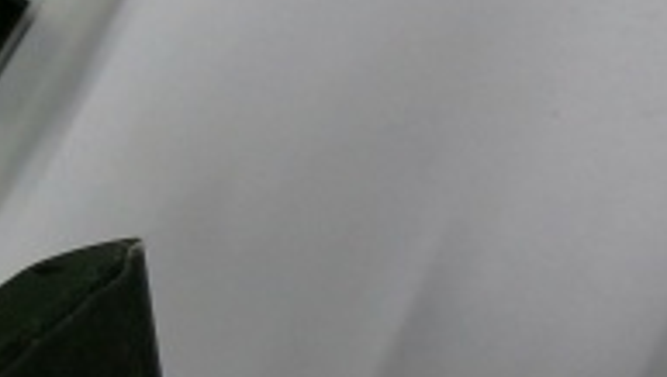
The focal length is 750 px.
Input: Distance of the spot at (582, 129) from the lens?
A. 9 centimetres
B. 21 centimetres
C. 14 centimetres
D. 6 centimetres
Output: C.
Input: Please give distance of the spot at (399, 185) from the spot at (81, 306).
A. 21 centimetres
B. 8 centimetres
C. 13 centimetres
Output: B.
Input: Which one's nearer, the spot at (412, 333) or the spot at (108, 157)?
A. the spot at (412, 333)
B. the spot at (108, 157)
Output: A.
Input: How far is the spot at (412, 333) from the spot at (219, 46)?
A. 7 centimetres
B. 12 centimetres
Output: A.
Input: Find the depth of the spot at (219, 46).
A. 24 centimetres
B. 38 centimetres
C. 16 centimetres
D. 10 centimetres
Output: C.
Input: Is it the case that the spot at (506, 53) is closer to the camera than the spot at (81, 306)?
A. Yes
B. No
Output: B.
